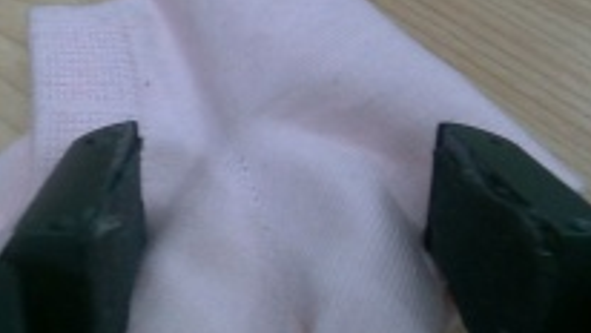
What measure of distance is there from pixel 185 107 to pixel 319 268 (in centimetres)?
3.2

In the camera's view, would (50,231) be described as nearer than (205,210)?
Yes

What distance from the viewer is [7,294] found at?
60 mm

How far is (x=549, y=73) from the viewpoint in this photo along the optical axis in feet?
0.43

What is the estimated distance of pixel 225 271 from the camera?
8.8 cm

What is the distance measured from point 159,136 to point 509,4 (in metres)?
0.09

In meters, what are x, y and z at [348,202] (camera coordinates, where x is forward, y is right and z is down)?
(0.089, 0.007, 0.005)

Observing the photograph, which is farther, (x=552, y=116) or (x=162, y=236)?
(x=552, y=116)

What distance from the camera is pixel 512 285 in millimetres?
72

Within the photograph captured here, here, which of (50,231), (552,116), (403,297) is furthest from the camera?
(552,116)

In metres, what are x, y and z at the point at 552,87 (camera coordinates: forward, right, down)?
(0.129, 0.051, -0.016)

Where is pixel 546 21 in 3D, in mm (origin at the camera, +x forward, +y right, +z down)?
(137, 53, -31)

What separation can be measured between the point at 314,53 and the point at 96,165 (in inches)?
1.50

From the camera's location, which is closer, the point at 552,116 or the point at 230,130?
the point at 230,130

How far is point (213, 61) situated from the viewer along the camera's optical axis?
0.10m

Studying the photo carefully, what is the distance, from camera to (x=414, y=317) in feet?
0.28

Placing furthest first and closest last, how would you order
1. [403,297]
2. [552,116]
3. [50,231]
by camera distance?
[552,116]
[403,297]
[50,231]

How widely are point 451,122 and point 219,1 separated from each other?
0.135 feet

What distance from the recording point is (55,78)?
99 millimetres

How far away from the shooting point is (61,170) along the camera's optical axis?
0.08 meters

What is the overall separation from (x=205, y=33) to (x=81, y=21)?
28mm

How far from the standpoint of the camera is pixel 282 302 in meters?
0.09
